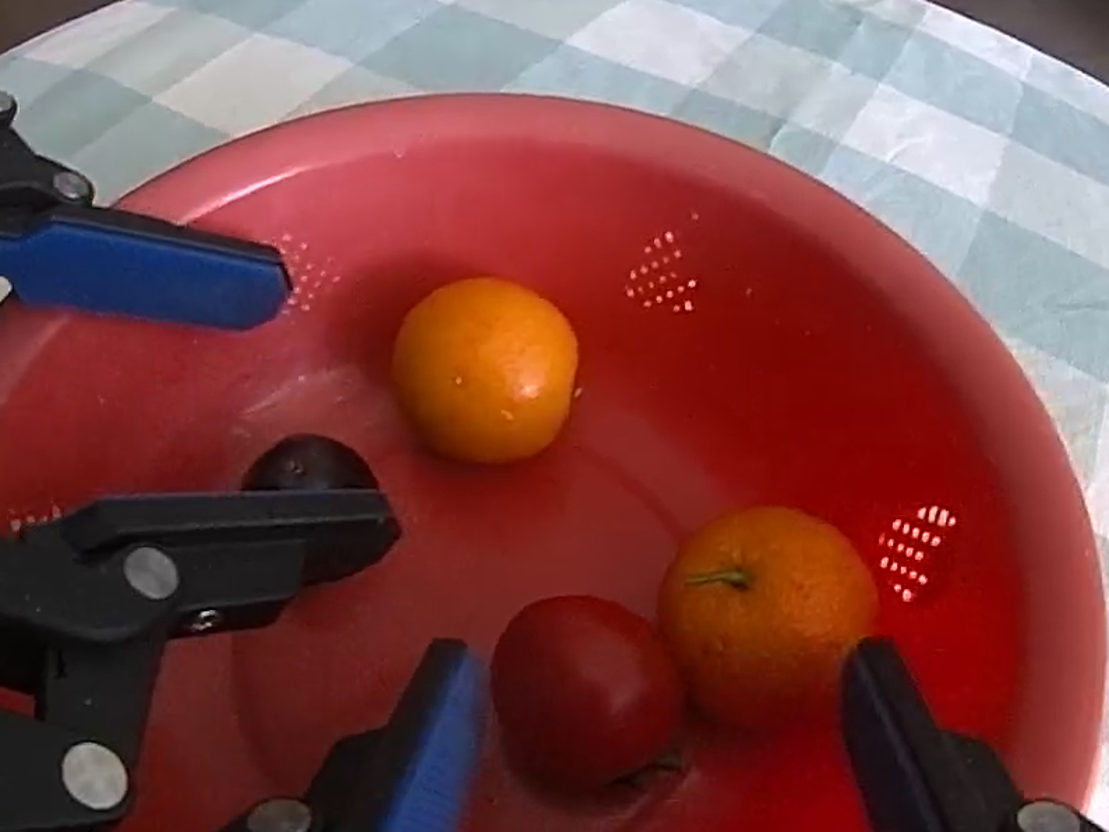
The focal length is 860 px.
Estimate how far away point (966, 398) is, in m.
0.142
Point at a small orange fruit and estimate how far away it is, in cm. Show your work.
Pixel: (481, 358)
Edge pixels: (392, 370), (576, 370)
Apparent size = 576 - 392 = 184 px
Real size ≈ 3.7 cm
Depth = focal length · real size / apparent size = 860 · 3.7 / 184 = 17.3 cm
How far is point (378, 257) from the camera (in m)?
0.177
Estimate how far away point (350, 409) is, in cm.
18.2
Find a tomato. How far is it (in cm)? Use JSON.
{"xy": [589, 697], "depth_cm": 13.1}
